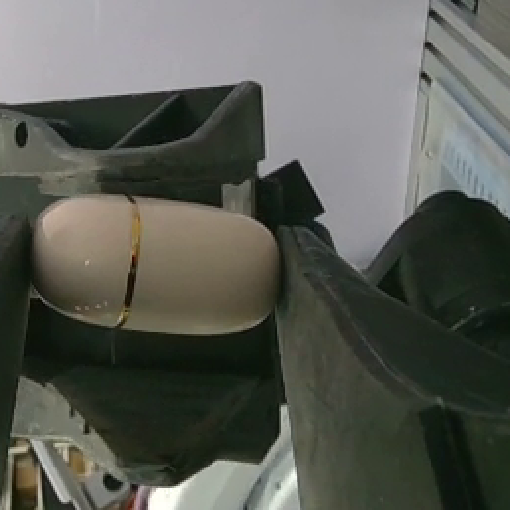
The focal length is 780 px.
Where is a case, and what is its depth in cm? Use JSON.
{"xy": [153, 263], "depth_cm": 12.6}
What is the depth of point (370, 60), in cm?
67.9
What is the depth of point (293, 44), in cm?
66.2
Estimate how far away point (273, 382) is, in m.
0.195
